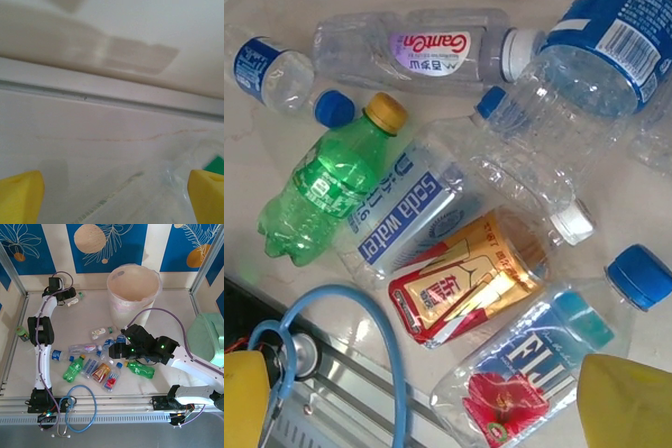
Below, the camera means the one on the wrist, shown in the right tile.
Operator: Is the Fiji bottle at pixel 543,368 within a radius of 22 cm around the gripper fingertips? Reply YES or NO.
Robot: YES.
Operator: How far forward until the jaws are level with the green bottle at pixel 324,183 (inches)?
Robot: 9.2 in.
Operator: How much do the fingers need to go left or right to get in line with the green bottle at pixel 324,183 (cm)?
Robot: 7.2 cm left.
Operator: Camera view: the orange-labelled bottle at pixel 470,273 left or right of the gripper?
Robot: Right.
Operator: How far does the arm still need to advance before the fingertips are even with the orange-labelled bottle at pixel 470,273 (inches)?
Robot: 5.9 in.
